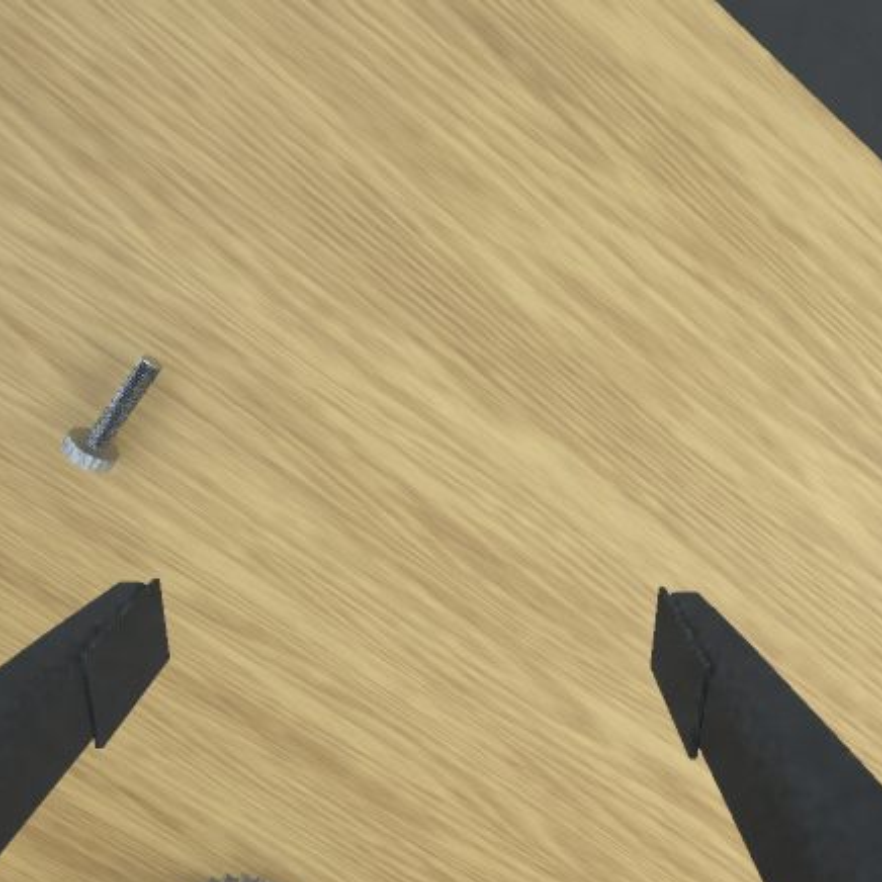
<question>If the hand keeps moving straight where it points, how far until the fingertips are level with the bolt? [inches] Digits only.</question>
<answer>3.0</answer>
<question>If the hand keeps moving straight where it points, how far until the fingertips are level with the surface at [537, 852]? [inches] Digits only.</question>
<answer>3.3</answer>
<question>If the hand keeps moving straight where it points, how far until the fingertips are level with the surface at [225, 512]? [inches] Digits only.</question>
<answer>3.4</answer>
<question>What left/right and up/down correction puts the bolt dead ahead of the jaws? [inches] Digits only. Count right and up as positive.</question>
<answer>[-3.6, +0.5]</answer>
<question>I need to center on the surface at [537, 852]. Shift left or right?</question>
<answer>right</answer>
